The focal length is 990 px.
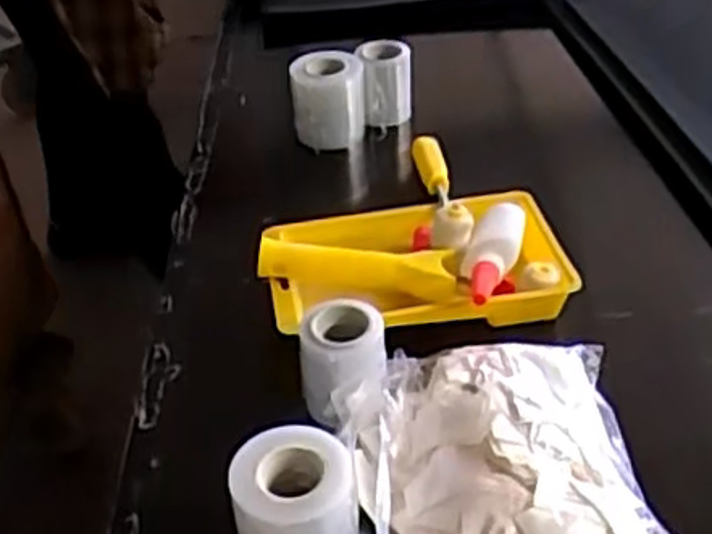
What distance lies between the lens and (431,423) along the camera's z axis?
57.4cm

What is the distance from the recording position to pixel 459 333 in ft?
2.190

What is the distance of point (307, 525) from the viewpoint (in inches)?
18.96

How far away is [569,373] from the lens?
60.8 cm

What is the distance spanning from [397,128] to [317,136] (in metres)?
0.075

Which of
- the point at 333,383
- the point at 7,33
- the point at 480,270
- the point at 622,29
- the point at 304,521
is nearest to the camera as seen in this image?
the point at 304,521

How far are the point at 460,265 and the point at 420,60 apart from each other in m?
0.507

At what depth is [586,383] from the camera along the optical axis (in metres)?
0.618

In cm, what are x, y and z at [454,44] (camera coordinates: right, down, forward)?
(11.1, -25.2, 111.5)

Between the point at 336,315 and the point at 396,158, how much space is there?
318 mm

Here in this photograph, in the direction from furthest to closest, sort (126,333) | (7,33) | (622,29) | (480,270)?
(7,33) > (126,333) > (622,29) > (480,270)

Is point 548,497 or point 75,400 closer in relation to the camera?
point 548,497

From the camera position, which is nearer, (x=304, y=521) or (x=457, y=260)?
(x=304, y=521)

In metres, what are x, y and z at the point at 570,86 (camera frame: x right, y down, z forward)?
(0.247, -0.209, 1.144)

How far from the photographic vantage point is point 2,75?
2.714 metres

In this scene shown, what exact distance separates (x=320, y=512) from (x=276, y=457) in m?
0.047

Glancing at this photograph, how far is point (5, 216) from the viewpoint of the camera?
57.90 inches

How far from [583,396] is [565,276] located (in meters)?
0.098

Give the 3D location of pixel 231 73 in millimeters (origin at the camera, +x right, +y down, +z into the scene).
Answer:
(-146, -228, 1147)

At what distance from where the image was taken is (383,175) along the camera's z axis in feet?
2.988

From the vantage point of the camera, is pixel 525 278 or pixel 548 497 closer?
pixel 548 497

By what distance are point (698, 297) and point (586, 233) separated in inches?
14.64

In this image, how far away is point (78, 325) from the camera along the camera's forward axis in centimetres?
193.5
